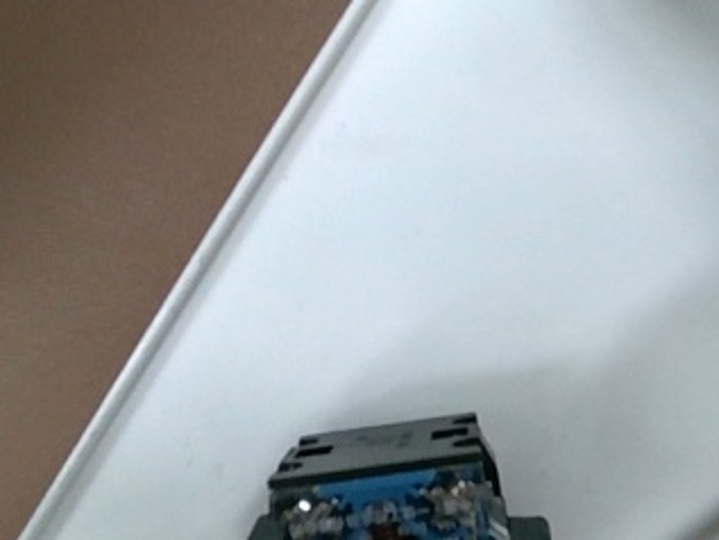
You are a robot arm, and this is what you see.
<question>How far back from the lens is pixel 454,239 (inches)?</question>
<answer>6.8 in</answer>
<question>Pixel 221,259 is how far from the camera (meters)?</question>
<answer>0.171 m</answer>
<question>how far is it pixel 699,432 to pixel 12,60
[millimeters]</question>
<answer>200 mm</answer>
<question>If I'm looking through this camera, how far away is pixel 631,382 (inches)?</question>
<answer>7.3 in</answer>
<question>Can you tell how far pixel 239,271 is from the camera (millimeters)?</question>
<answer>170 mm</answer>
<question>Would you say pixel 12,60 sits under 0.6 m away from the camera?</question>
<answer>Yes</answer>
